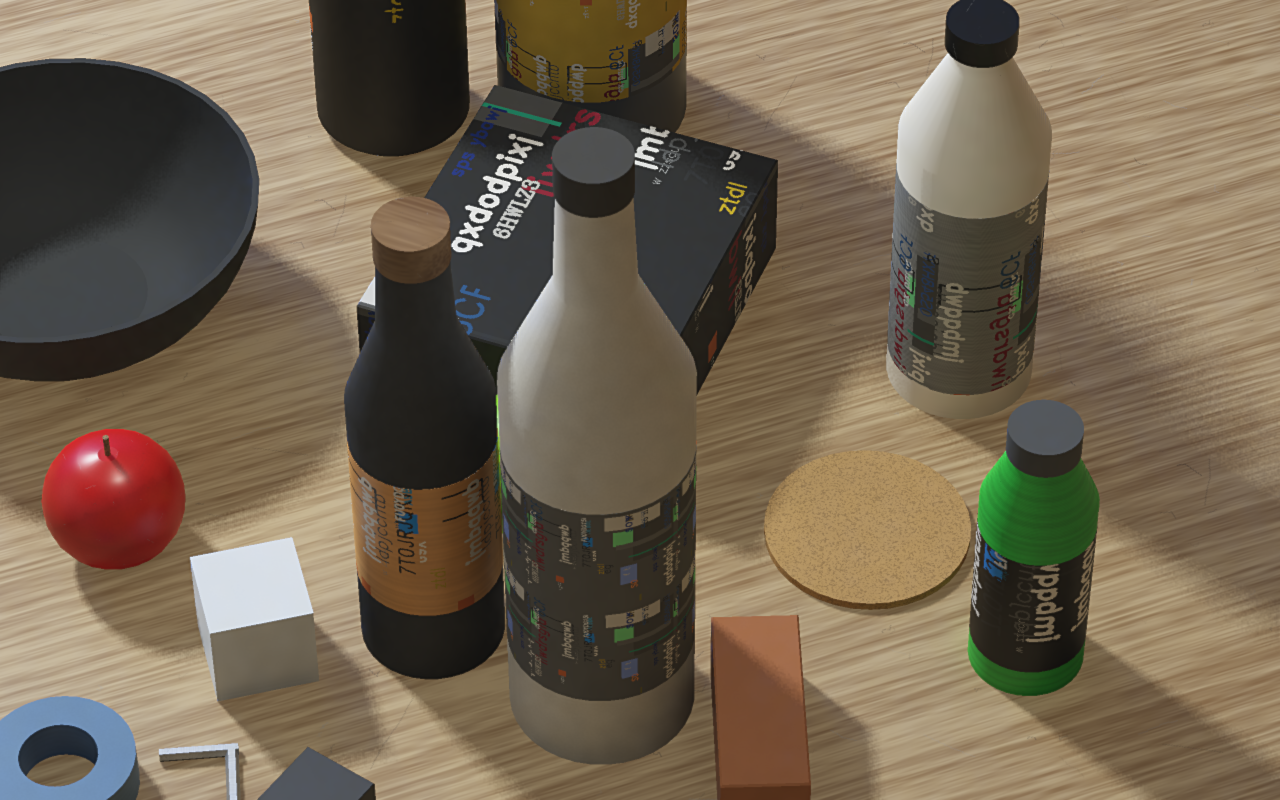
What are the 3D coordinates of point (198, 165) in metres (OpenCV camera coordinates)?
(-0.198, -0.105, 1.985)

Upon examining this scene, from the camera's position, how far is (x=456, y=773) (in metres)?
1.79

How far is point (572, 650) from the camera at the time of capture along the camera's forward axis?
1740 mm

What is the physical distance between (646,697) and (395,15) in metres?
0.37

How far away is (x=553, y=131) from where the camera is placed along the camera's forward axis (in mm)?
1968

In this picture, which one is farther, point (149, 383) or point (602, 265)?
point (149, 383)

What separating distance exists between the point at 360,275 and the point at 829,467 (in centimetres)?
24.0

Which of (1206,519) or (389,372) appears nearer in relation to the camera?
(389,372)

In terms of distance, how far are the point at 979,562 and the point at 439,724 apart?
23.0cm

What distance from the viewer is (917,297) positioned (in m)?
1.88

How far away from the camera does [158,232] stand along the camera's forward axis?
1.99 m

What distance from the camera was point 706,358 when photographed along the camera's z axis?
6.331 feet

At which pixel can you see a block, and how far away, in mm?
[255,619], 1787 mm

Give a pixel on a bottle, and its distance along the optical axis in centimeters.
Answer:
[423,461], 172.6 centimeters

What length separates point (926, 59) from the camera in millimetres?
2084

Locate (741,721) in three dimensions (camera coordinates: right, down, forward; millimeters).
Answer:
(40, 128, 1757)

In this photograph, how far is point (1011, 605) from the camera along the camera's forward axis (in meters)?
1.78

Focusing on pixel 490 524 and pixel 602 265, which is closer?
pixel 602 265

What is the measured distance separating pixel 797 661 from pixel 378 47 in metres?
0.38
